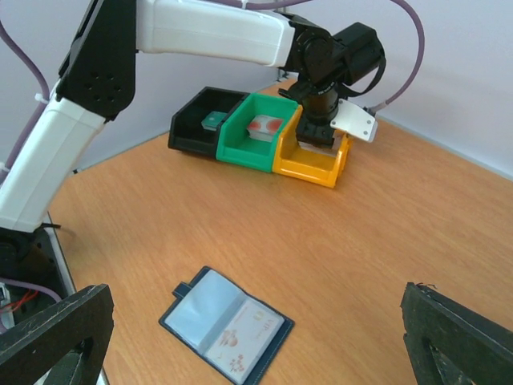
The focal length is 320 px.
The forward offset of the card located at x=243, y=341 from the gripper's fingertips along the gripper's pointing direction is 20.2 centimetres.
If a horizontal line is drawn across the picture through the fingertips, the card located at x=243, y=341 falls below it.
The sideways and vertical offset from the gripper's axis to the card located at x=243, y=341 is 1.6 centimetres to the left and 27.1 centimetres down.
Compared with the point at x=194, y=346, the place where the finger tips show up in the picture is higher.
